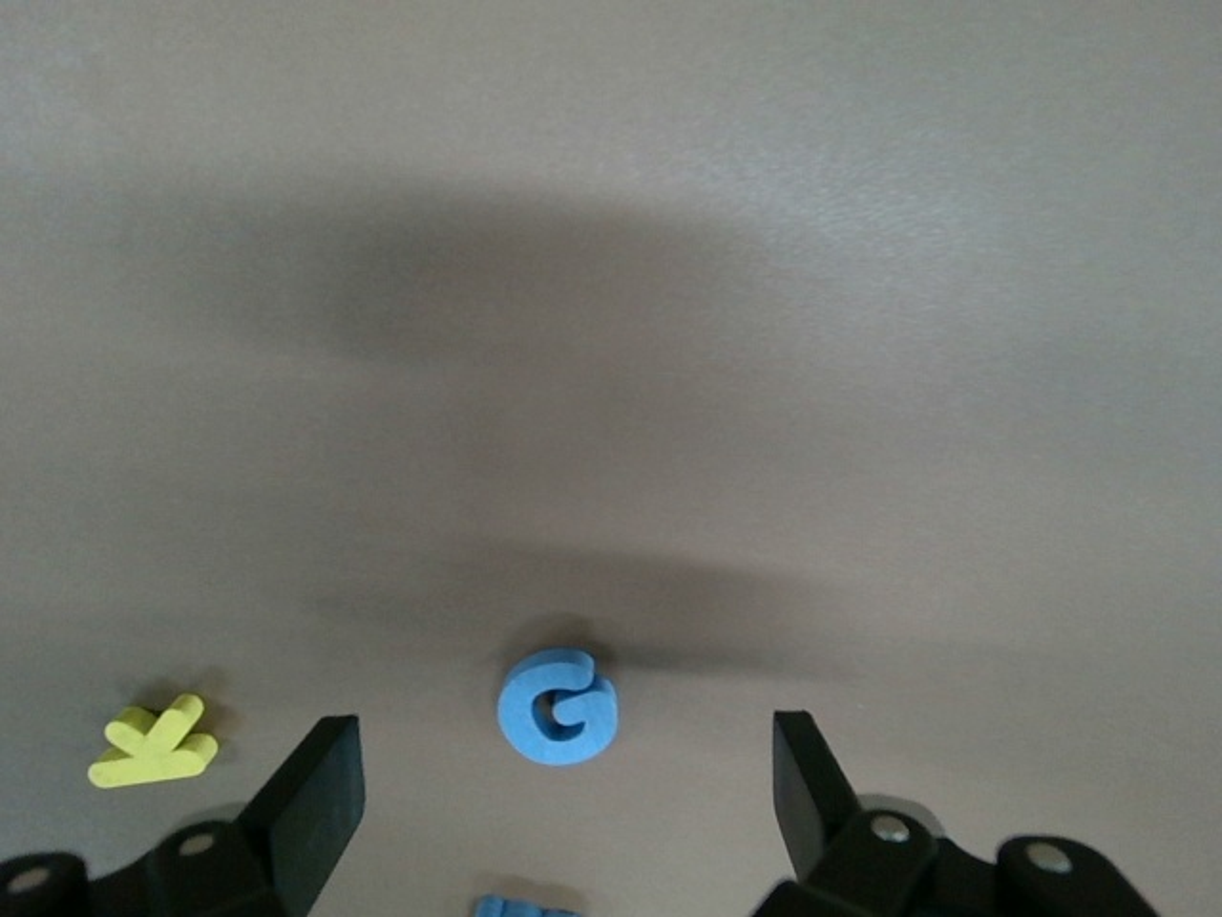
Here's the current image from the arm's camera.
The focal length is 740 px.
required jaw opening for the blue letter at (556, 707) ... 3.2 cm
